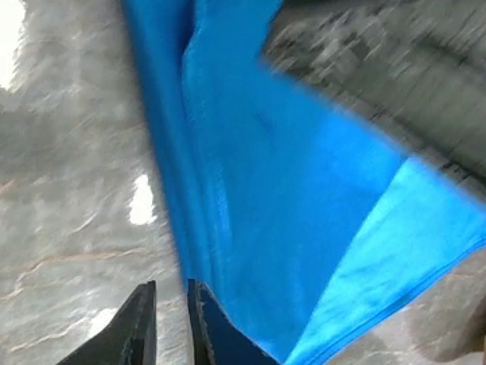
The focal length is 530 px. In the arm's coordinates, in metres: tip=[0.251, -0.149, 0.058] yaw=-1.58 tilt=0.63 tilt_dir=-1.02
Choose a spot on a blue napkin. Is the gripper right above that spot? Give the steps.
Blue napkin: at (313, 226)
Going straight down, the gripper lands at: (94, 216)
Offset right in the image ≈ 0.108 m
Offset up in the image ≈ -0.039 m
Image right, in the arm's axes = (cos(yaw), sin(yaw)) = (cos(-1.58), sin(-1.58)) = (-0.009, -1.000)
Image up, in the arm's axes = (-sin(yaw), cos(yaw)) = (1.000, -0.009)
Move = offset right · image right + offset up · image up = 0.108 · (-0.009, -1.000) + (-0.039) · (1.000, -0.009) = (-0.040, -0.108) m
New position = tip + move = (0.251, -0.149) + (-0.040, -0.108) = (0.211, -0.257) m
Length of the move = √((-0.040)² + (-0.108)²) = 0.115 m
Lined up (within 0.02 m)? 0.115 ≥ 0.02, so no
